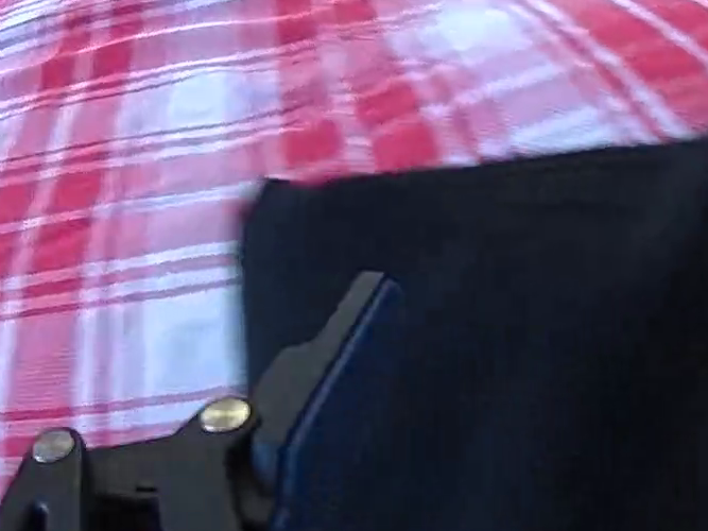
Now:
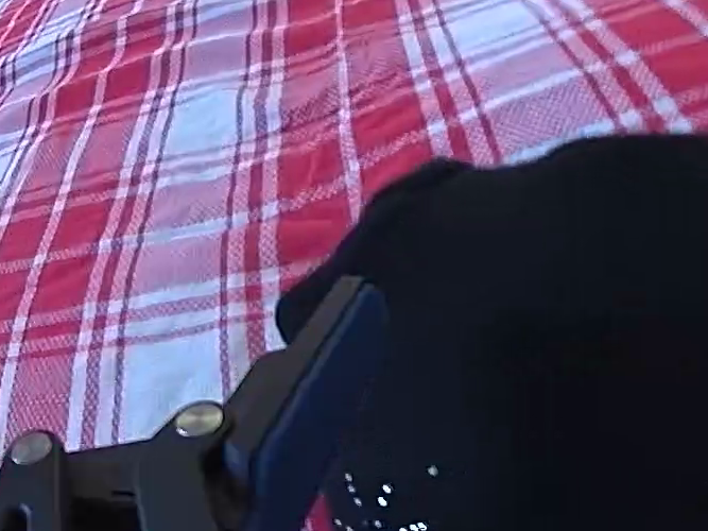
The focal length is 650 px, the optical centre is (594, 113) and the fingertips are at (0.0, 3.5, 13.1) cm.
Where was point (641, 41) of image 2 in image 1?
[617, 43]
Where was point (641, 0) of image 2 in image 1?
[612, 10]
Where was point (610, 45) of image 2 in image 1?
[589, 45]
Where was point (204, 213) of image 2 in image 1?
[207, 182]
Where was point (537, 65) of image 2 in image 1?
[523, 60]
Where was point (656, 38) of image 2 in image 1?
[630, 41]
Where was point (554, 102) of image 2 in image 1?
[543, 91]
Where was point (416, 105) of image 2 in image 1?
[409, 92]
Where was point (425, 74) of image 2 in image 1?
[415, 66]
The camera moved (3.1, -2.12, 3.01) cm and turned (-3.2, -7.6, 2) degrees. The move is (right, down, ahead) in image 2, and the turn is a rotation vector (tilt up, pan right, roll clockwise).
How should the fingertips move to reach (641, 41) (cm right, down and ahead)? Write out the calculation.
In image 1: (617, 43)
Lens distortion: small
Corrected for the turn = (617, 43) rotated by (3.2, 7.6, -2) degrees = (702, 2)
Disparity in x = 702 - 641 = 61 px
Pixels from centre = 702 - 594 = 108 px
Depth = (focal length * move right - pixels from centre * move ahead) / disparity = (650 * 3.1 - 108 * 3.01) / 61 = (2015 - 325.08) / 61 = 1689.92 / 61 = 27.7 cm
Right of the camera = (x - centre x) * depth / focal length = (641 - 594) * 27.7 / 650 = 2.0 cm
Down from the camera = (y - centre y) * depth / focal length = (41 - 113) * 27.7 / 650 = -3.1 cm
From the fingertips = (right, down, depth) - fingertips = (2.0, -3.1, 27.7) - (0.0, 3.5, 13.1) = (2.0, -6.6, 14.6) cm
Is that point where the fingertips would close? no
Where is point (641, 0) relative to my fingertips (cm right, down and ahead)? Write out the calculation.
In image 1: (612, 10)
Lens distortion: small
Corrected for the turn = (612, 10) rotated by (3.2, 7.6, -2) degrees = (695, -31)
Disparity in x = 695 - 641 = 54 px
Pixels from centre = 695 - 594 = 101 px
Depth = (focal length * move right - pixels from centre * move ahead) / disparity = (650 * 3.1 - 101 * 3.01) / 54 = (2015 - 304.01) / 54 = 1710.99 / 54 = 31.7 cm
Right of the camera = (x - centre x) * depth / focal length = (641 - 594) * 31.7 / 650 = 2.3 cm
Down from the camera = (y - centre y) * depth / focal length = (0 - 113) * 31.7 / 650 = -5.5 cm
From the fingertips = (right, down, depth) - fingertips = (2.3, -5.5, 31.7) - (0.0, 3.5, 13.1) = (2.3, -9.0, 18.6) cm
Is that point where the fingertips would close? no
